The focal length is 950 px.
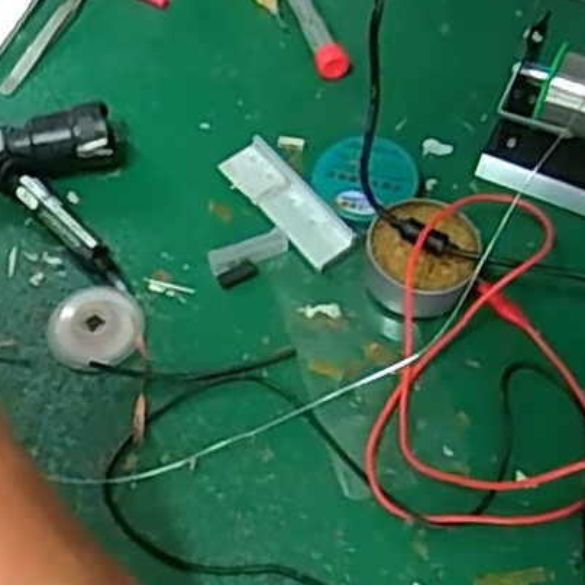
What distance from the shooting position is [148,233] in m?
0.580

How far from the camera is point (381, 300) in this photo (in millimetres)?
547

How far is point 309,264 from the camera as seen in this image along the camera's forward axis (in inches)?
22.18

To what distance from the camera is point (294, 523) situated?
0.484m

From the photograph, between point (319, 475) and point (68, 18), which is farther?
point (68, 18)

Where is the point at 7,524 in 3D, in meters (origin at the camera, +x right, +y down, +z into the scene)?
(-0.101, 0.082, 0.341)

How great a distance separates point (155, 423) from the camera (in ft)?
1.692

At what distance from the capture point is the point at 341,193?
1.921 ft

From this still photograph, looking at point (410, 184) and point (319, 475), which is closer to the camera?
point (319, 475)

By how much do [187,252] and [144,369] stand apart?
0.080m

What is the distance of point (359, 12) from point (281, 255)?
191mm

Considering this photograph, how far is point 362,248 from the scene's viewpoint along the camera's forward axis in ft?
1.842

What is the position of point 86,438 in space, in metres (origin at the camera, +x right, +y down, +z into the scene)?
(-0.114, 0.080, 0.530)

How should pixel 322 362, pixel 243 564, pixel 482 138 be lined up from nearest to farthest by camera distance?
pixel 243 564 → pixel 322 362 → pixel 482 138

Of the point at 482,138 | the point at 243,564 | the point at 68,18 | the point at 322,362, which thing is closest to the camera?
the point at 243,564

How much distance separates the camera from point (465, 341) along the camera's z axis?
53.7cm

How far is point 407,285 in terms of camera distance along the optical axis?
52.5 cm

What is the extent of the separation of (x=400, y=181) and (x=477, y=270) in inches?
3.37

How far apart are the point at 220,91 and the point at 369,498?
29.5cm

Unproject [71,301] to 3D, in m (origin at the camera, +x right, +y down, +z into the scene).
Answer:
(-0.129, 0.005, 0.557)

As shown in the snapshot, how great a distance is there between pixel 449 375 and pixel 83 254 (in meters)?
0.224

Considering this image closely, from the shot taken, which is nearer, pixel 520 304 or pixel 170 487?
pixel 170 487

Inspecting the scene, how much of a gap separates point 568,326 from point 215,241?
0.704ft
